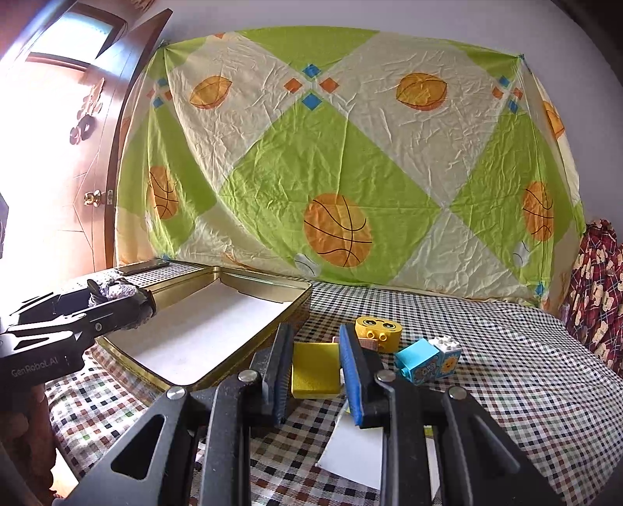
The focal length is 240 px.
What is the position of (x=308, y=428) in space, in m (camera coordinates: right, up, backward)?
(-0.004, -0.126, -0.159)

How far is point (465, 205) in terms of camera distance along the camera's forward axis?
17.98 inches

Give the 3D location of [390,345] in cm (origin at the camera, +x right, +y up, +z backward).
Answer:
(9.7, -9.8, -28.3)

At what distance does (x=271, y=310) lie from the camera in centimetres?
37.4

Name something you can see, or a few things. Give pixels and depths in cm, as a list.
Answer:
- yellow block (315,368): 11.4 cm

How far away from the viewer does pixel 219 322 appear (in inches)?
12.18

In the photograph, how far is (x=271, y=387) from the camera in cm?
7.5

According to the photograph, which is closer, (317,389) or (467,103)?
(317,389)

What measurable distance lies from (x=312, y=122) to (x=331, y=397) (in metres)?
0.547

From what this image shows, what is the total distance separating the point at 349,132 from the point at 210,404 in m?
0.550

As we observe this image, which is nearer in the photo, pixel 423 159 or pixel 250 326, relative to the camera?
pixel 250 326

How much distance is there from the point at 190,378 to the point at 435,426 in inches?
8.20

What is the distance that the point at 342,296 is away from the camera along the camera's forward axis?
0.486 metres

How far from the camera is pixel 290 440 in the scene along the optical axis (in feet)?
0.474

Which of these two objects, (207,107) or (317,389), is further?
(207,107)

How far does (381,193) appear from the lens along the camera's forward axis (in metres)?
0.489

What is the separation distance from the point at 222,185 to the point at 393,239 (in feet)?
1.424

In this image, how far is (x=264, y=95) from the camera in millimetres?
482
